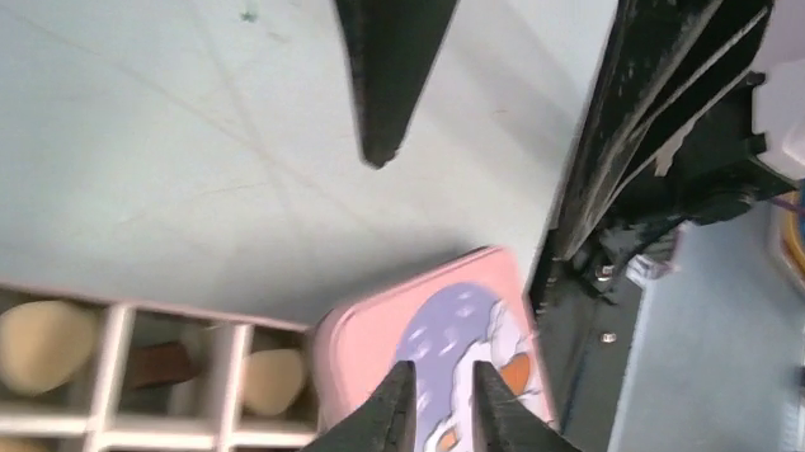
| end effector tip to the pink square tin box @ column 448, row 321 distance | 158 millimeters |
